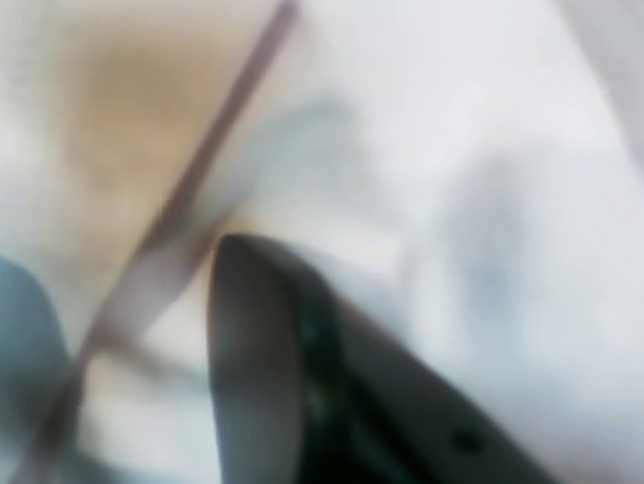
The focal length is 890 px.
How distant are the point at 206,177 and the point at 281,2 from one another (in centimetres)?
2.1

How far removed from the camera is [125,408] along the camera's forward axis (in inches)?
4.57

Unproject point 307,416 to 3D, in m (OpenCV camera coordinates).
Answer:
(-0.001, 0.016, 0.085)

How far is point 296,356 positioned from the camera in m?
0.089

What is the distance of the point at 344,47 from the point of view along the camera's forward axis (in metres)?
0.111

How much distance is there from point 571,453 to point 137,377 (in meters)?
0.054

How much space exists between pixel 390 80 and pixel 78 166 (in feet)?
0.120

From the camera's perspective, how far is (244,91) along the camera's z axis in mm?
113

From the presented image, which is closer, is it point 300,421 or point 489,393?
point 300,421

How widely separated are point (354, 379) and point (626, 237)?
0.037 m

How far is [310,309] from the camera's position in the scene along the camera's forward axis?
0.299ft

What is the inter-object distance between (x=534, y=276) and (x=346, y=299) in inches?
0.81

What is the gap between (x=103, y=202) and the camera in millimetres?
102

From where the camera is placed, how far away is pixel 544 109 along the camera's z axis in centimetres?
10.9

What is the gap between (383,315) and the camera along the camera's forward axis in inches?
4.59

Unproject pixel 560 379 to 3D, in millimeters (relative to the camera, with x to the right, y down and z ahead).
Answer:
(27, 17, 115)

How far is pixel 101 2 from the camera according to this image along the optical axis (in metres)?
0.106

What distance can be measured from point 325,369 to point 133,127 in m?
0.038

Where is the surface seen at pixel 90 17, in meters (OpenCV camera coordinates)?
(-0.027, -0.027, 0.106)
